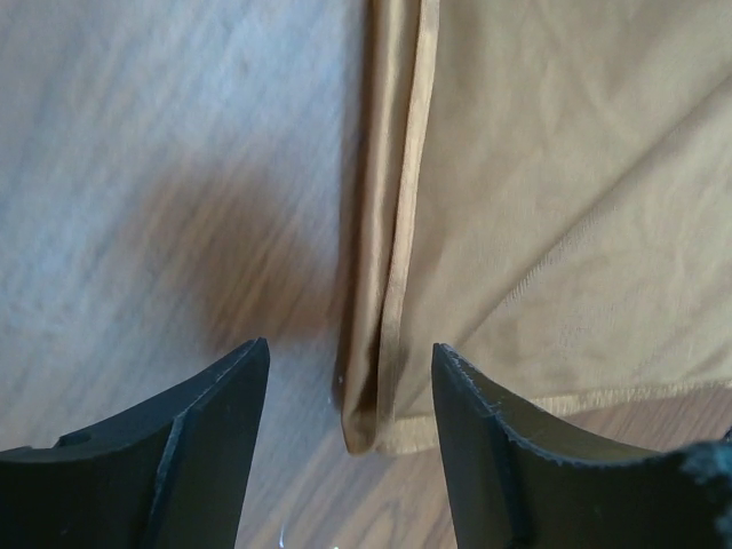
The range from the camera to point <162, 364> is 15.5 centimetres.
Point <443, 185> lies at roughly 16.9 centimetres from the camera.
Between point <307, 371> and point <679, 273>, the one that lies farther from the camera is point <679, 273>.
Looking through the camera, point <673, 98> is about 19.0 centimetres away.
In this image, the depth of point <340, 56> is roughly 14.7 centimetres.
